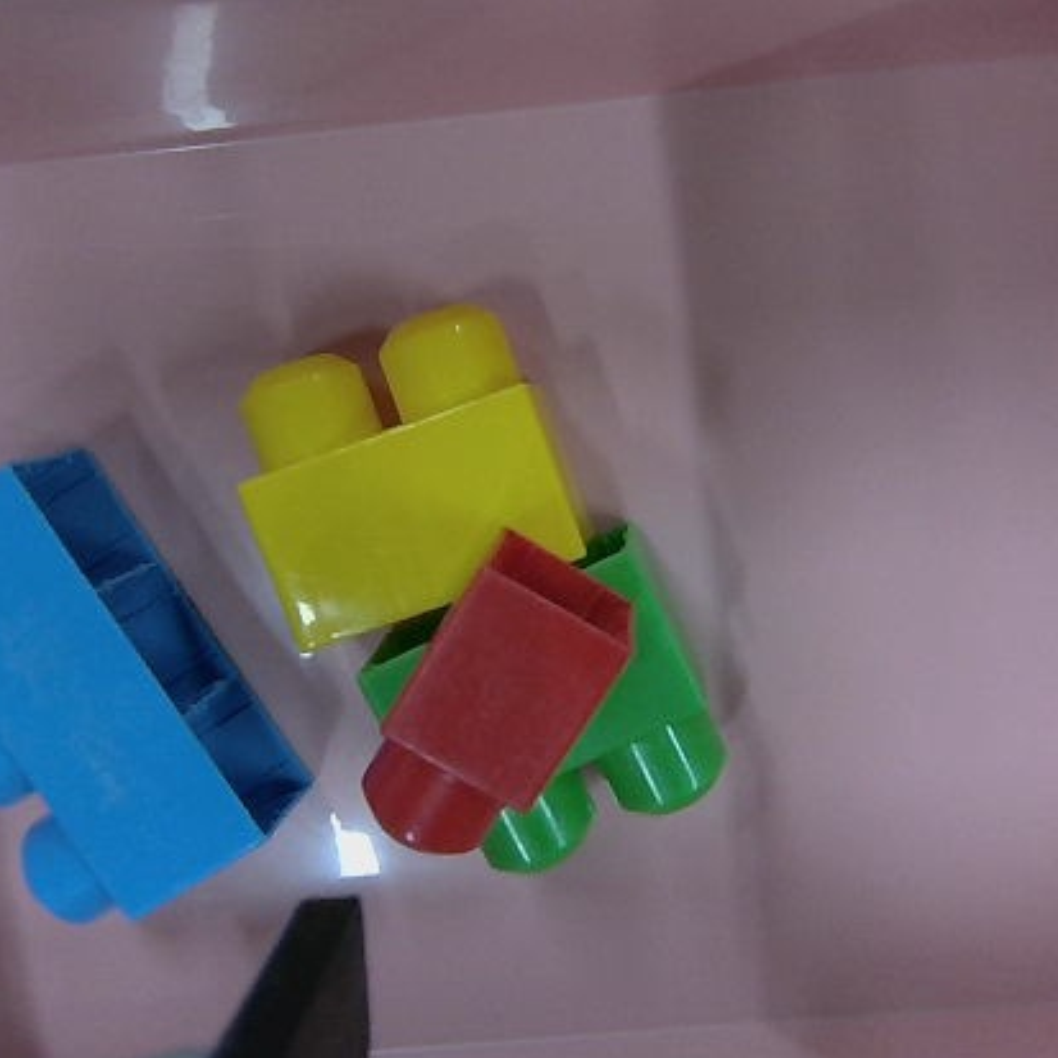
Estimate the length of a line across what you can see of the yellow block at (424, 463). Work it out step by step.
Physical size: about 6.2 cm
Edge pixels: (253, 525), (545, 420)
Apparent size = sqrt((545 - 253)^2 + (525 - 420)^2) = 310 px
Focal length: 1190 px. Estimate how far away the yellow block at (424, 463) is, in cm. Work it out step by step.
Distance from the camera = focal length * physical size / apparent size = 1190 * 6.2 / 310 = 23.8 cm
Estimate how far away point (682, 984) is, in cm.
28.4
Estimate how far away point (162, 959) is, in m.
0.286
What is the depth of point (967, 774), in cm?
27.5
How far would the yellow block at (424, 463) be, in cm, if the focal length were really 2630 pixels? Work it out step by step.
Distance from the camera = focal length * physical size / apparent size = 2630 * 6.2 / 310 = 52.6 cm
